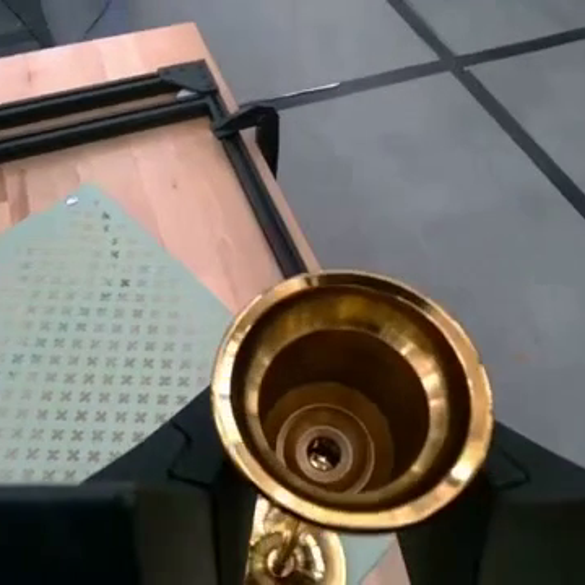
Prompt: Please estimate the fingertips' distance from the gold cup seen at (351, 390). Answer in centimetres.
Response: 1.5

